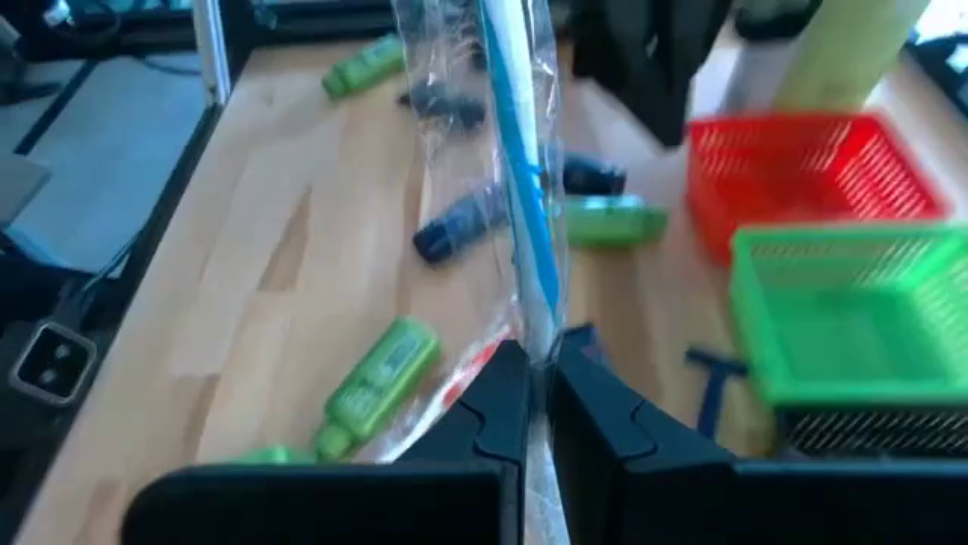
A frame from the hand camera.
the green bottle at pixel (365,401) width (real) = 36 millimeters
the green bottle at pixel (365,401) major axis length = 101 millimeters
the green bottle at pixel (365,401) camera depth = 301 millimeters
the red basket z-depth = 412 millimeters
